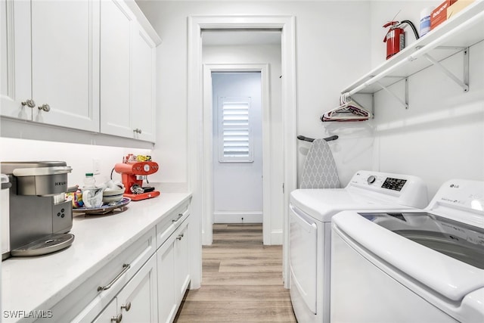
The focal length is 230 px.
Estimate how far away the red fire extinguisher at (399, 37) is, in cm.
156.8
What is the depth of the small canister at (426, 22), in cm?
123.0
